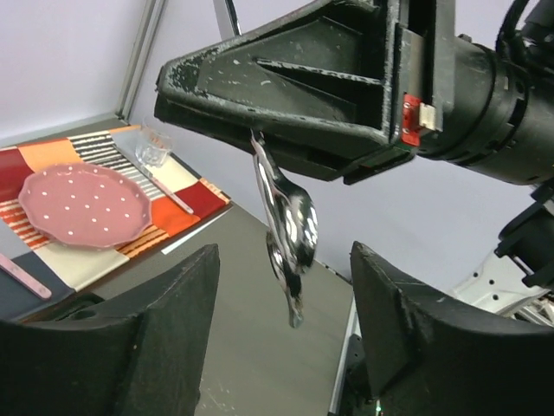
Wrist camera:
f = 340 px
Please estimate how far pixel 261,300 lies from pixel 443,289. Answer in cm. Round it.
around 47 cm
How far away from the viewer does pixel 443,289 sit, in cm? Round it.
around 82 cm
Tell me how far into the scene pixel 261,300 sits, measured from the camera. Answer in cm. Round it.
around 63 cm
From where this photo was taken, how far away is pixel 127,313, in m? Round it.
around 0.08 m
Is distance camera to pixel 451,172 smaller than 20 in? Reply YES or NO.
NO
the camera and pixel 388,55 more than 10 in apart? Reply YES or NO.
NO
